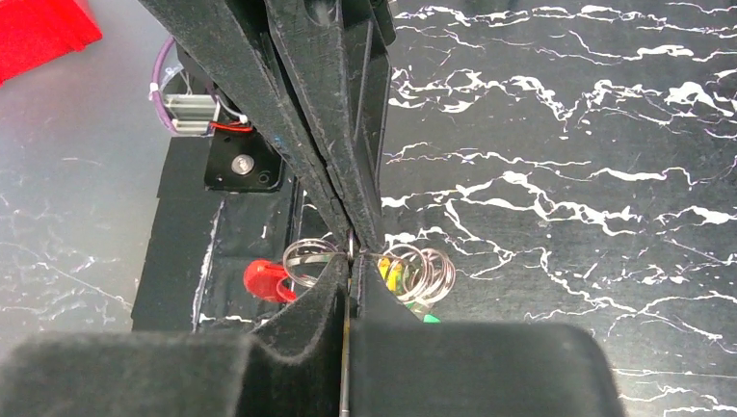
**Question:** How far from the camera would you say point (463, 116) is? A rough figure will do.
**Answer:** 0.39 metres

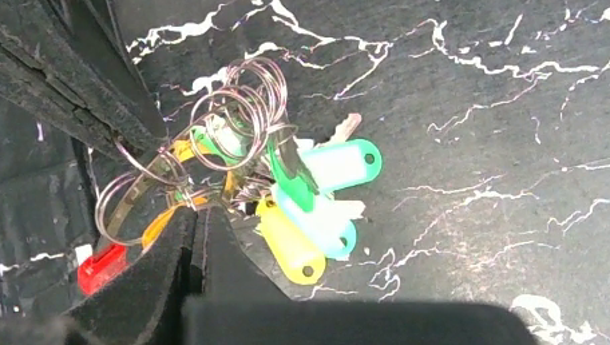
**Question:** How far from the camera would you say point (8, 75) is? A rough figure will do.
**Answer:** 0.12 metres

